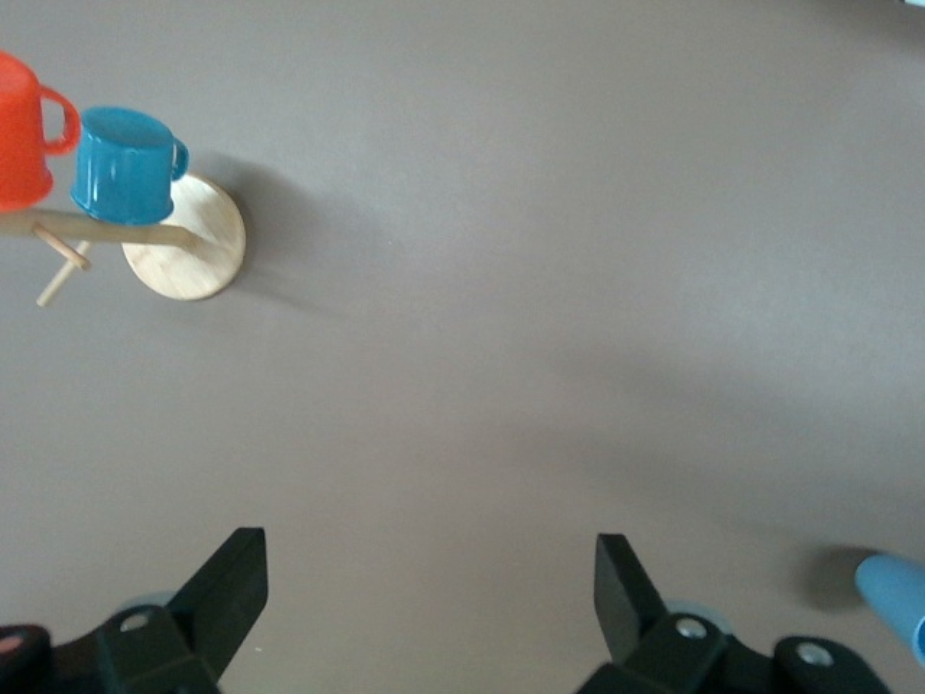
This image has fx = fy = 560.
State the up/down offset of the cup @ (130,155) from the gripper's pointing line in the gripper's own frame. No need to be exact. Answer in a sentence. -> In the gripper's frame, the cup @ (130,155) sits relative to its pointing line, up or down, at 19 centimeters up.
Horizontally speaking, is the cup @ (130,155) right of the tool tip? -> No
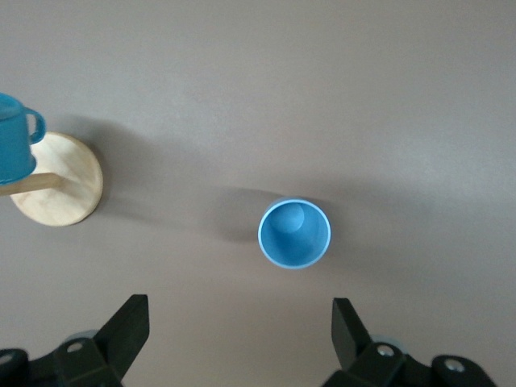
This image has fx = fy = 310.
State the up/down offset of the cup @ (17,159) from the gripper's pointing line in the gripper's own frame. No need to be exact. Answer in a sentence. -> In the gripper's frame, the cup @ (17,159) sits relative to its pointing line, up or down, at 9 centimeters up.
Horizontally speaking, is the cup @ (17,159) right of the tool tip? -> No
